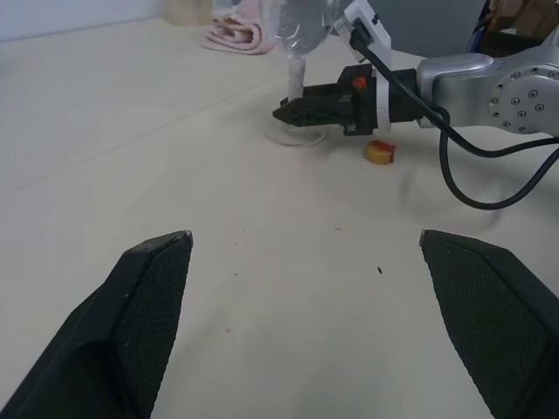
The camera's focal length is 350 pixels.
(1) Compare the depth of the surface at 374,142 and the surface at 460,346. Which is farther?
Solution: the surface at 374,142
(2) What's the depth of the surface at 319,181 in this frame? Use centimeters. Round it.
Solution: about 31 centimeters
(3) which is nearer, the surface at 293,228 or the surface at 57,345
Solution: the surface at 57,345
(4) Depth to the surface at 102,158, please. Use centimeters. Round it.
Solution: about 32 centimeters
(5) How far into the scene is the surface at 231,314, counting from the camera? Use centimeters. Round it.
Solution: about 21 centimeters
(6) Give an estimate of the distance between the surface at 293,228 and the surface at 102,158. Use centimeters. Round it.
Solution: about 19 centimeters
